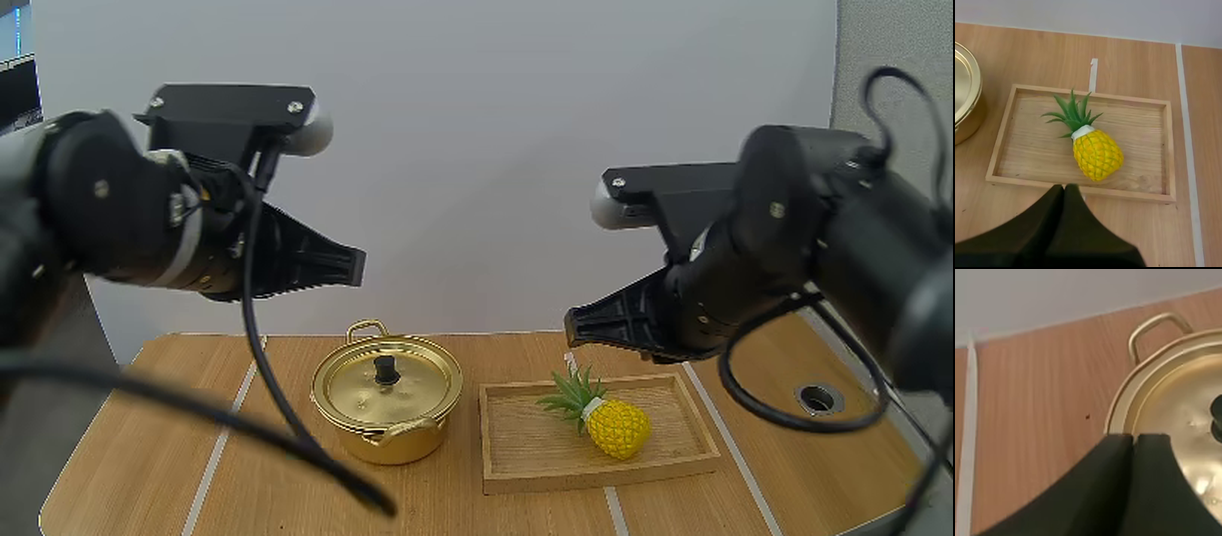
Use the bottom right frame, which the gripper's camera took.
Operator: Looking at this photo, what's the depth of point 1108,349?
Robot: About 50.5 centimeters.
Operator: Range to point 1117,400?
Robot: About 37.7 centimeters.
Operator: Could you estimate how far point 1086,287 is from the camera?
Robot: About 50.0 centimeters.
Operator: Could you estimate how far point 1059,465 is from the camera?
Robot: About 45.1 centimeters.
